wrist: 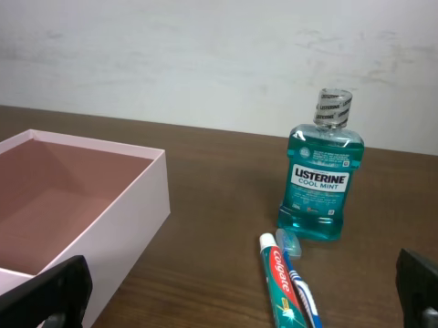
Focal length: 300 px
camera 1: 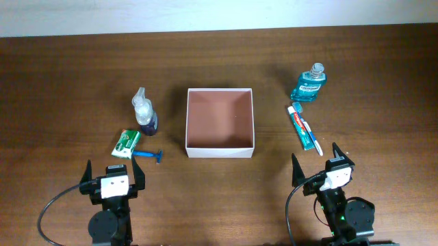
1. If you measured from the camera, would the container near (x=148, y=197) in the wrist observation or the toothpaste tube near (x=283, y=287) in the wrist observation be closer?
toothpaste tube
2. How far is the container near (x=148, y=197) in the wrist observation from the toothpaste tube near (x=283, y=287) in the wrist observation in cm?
16.4
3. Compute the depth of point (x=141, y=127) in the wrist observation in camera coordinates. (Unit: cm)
65.5
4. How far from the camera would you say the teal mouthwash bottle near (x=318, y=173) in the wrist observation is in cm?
30.8
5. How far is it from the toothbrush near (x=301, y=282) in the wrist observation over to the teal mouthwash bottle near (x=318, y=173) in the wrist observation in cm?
11.1
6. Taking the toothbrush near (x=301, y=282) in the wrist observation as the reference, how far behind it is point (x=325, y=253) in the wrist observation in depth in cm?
5.4
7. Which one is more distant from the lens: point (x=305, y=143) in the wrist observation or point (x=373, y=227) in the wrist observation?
point (x=373, y=227) in the wrist observation
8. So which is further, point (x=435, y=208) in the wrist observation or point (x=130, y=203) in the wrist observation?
point (x=435, y=208) in the wrist observation
